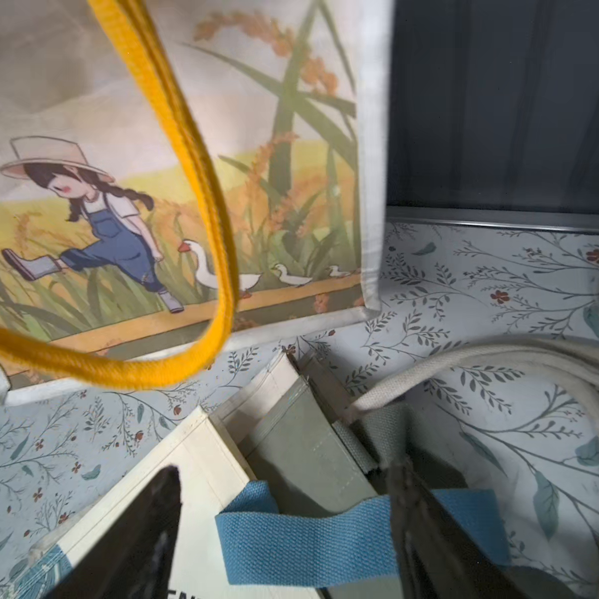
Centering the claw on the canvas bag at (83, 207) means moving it 117 mm to the left and 44 mm up.
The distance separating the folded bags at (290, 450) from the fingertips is 192 mm.
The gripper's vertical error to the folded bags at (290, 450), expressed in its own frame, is 142 mm down.
